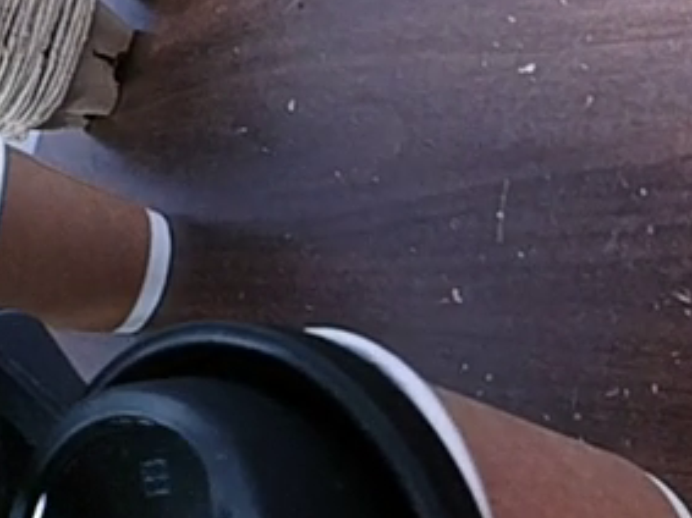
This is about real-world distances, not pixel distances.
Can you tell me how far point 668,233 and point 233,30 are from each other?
26.8cm

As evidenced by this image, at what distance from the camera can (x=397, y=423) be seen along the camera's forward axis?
103mm

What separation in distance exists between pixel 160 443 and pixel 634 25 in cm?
17.1

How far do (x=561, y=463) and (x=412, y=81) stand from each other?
0.17m

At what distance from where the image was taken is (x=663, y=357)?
0.18 metres

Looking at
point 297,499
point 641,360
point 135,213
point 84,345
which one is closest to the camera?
point 297,499

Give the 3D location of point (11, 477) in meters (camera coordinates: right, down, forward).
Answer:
(-0.070, 0.044, 0.158)

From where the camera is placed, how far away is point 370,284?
0.27m

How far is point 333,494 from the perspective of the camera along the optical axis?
9.6cm

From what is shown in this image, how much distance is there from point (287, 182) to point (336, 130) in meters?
0.03

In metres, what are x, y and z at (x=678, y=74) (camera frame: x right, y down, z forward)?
(0.083, -0.048, 0.195)

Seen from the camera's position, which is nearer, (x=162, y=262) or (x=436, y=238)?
(x=436, y=238)

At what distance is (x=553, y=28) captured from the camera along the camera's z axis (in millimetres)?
232

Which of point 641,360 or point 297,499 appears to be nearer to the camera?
point 297,499

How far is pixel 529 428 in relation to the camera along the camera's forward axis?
0.14 m

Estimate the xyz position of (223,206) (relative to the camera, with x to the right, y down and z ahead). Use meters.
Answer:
(-0.052, -0.023, 0.354)

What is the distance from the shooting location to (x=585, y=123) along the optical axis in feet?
0.70

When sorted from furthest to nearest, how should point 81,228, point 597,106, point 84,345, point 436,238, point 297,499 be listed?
point 84,345 > point 81,228 > point 436,238 > point 597,106 > point 297,499

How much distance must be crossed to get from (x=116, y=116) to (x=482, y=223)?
32.0 centimetres

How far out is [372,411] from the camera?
103mm

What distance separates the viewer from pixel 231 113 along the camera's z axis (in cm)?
37.1

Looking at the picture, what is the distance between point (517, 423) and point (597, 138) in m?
0.10

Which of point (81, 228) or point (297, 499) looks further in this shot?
point (81, 228)
